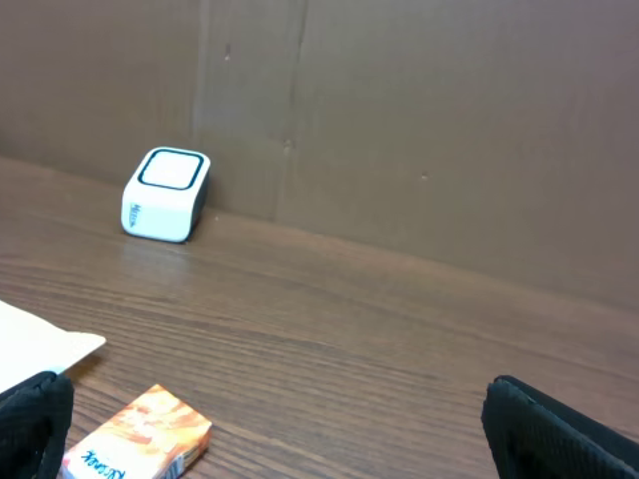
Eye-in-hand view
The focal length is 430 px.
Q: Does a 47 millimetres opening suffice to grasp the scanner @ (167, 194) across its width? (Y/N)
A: N
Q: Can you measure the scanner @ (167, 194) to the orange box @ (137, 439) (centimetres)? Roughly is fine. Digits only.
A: 33
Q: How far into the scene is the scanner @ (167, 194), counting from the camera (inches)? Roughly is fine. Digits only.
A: 21
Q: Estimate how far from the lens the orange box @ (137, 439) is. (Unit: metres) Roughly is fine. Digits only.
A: 0.26
